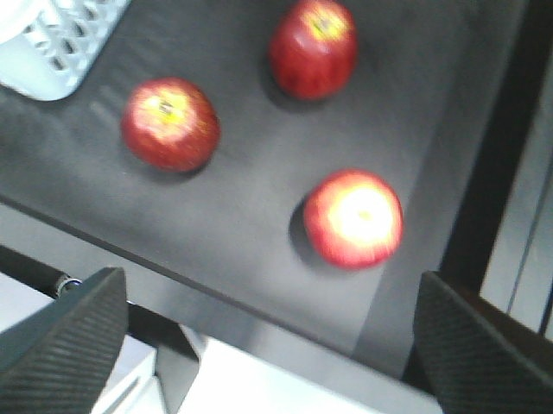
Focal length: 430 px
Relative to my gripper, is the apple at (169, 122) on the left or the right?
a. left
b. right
a
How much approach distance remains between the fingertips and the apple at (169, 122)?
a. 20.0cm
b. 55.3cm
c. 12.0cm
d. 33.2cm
a
